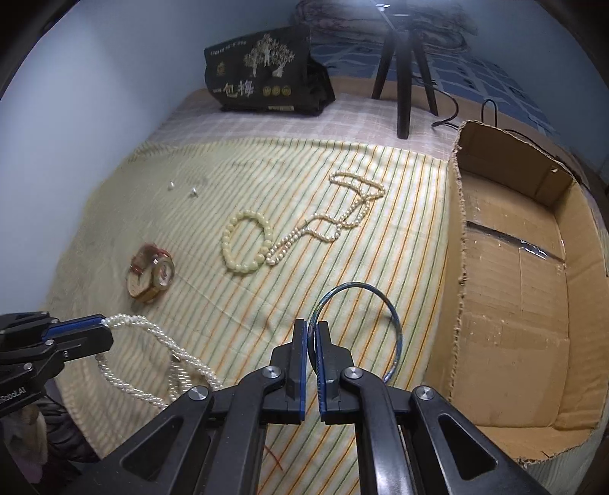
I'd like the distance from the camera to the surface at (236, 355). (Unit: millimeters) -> About 162 millimeters.
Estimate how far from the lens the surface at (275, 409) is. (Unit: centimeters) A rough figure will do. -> About 7 centimeters.
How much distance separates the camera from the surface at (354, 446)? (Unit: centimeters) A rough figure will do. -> About 12 centimeters.
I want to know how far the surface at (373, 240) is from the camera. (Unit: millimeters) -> About 185 millimeters.
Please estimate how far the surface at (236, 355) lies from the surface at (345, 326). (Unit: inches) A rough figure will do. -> About 3 inches.
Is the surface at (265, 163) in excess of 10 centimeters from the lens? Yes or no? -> Yes.
